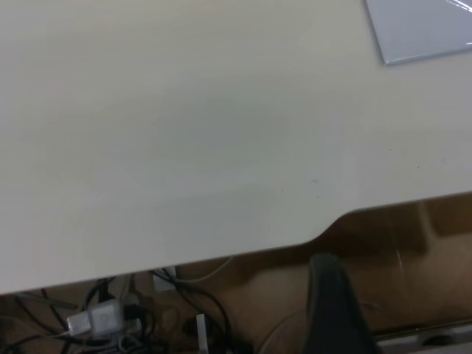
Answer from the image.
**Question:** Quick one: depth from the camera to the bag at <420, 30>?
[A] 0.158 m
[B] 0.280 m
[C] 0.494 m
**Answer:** C

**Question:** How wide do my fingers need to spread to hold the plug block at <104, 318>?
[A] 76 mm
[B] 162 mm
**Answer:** A

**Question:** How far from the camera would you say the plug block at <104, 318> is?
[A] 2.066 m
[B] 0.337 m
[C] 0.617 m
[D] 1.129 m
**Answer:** D

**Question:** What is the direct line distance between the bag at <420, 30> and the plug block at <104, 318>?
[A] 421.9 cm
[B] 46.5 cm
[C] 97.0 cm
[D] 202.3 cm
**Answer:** C

